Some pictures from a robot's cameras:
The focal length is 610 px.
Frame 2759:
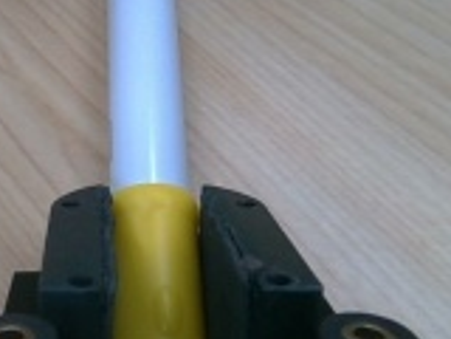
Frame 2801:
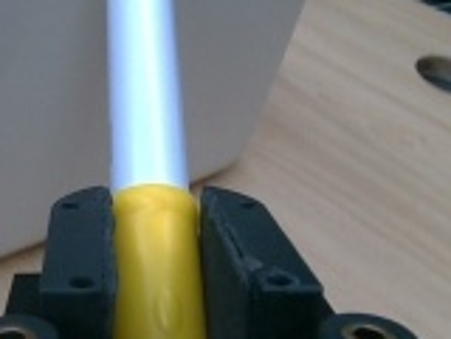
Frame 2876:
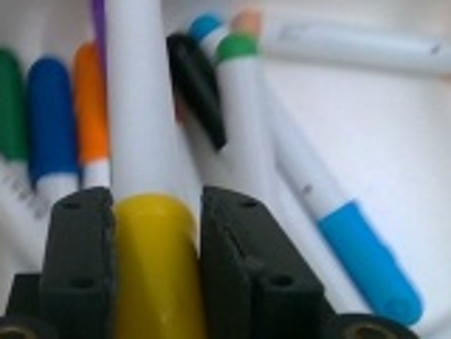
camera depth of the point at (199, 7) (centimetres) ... 24
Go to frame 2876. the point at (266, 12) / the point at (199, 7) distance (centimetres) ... 3
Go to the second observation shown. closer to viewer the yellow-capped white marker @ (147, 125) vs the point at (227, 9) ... yellow-capped white marker @ (147, 125)
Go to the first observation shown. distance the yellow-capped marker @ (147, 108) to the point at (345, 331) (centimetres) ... 5
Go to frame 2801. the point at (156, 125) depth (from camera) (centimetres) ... 11
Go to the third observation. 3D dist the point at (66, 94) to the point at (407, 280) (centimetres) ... 13
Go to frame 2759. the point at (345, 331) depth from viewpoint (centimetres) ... 7
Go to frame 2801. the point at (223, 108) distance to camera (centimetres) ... 29
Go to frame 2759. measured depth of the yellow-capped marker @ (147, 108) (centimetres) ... 10
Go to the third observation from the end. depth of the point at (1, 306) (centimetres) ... 10
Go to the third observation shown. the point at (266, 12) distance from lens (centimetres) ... 25
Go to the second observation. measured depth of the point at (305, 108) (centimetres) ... 40
